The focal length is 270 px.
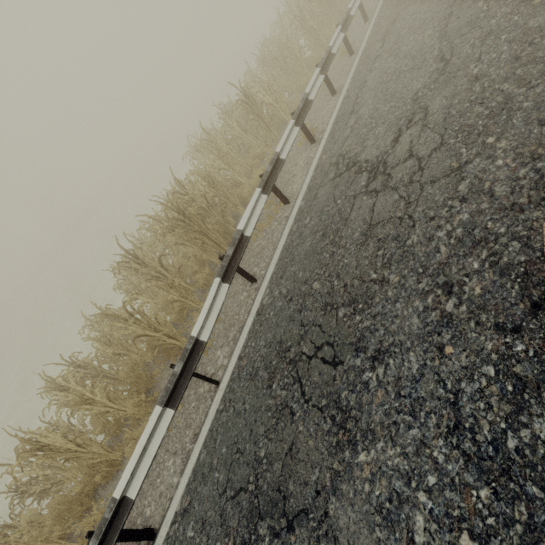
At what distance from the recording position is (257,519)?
2.74 metres

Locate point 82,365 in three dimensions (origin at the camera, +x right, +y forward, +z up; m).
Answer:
(-4.62, 6.61, -2.26)

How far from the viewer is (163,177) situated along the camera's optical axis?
78.4ft

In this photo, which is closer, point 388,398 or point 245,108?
point 388,398

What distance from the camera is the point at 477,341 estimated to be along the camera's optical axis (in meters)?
2.31

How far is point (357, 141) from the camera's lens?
5258mm

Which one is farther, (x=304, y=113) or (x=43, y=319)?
(x=43, y=319)

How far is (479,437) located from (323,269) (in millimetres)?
2498

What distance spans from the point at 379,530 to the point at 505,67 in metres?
5.59

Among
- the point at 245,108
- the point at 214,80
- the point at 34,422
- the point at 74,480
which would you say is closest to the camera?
the point at 74,480

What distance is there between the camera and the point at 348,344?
10.1 feet

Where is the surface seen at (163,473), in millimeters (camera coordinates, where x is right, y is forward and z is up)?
(-1705, 4246, -3125)

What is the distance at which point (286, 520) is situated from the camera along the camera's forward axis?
8.37 ft

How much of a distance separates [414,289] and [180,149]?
28448 millimetres

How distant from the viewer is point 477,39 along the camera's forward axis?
4453 millimetres

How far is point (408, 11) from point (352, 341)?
28.6 feet

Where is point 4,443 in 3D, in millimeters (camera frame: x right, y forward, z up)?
(-12485, 12703, -7959)

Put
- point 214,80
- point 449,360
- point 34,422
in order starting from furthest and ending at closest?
point 214,80 > point 34,422 > point 449,360

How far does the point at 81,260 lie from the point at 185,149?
17185mm

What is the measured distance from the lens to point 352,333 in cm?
312

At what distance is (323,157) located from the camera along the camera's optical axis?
19.3 feet

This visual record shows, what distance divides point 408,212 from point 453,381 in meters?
2.10

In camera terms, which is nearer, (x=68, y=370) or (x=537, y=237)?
(x=537, y=237)
